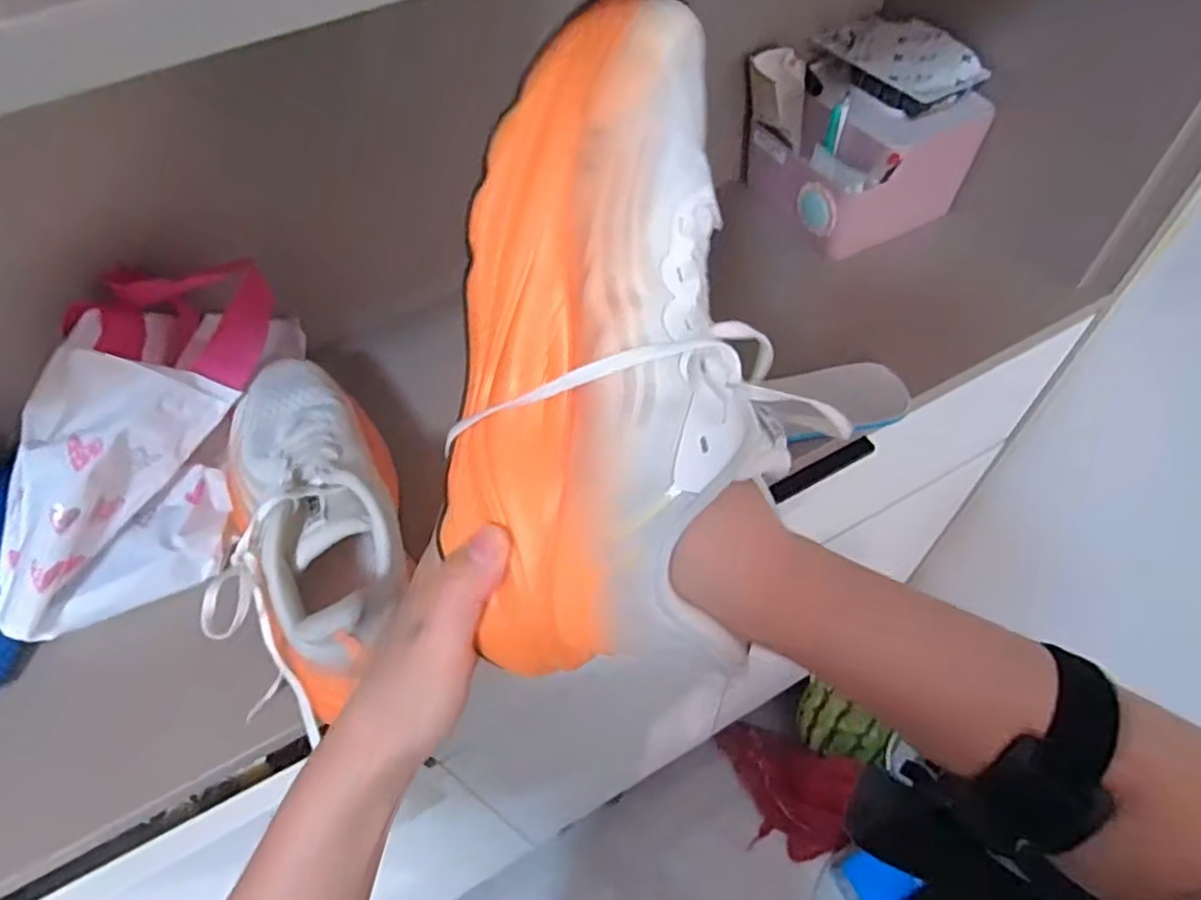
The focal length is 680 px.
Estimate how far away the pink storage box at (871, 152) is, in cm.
62.7
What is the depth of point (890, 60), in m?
0.58
